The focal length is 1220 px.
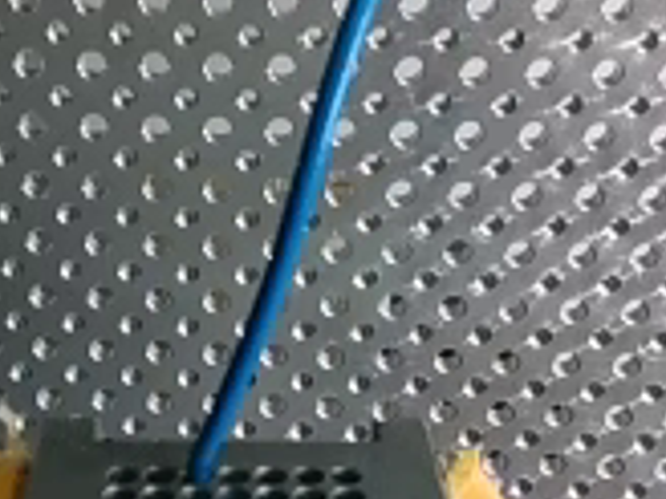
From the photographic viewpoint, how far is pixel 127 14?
1.244 ft

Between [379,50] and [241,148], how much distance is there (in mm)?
53

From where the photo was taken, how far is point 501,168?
404 mm

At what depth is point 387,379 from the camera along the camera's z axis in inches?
16.85

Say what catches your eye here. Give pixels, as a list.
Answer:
- cable [318,144]

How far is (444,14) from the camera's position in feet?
1.25

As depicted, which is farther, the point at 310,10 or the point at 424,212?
the point at 424,212

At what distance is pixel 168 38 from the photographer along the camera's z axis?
0.38 metres

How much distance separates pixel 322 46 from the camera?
384 millimetres

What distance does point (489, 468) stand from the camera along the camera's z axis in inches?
17.48

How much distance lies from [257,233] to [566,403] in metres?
0.12

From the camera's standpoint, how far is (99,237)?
1.345 feet

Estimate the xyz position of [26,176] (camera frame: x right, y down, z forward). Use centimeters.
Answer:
(-10.1, -2.4, 39.8)

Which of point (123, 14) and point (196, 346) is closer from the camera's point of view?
point (123, 14)

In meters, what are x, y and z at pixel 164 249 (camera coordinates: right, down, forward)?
(-0.057, 0.000, 0.408)

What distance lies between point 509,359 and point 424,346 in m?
0.03

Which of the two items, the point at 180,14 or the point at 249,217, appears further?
the point at 249,217

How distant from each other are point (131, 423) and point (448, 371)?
11.5cm
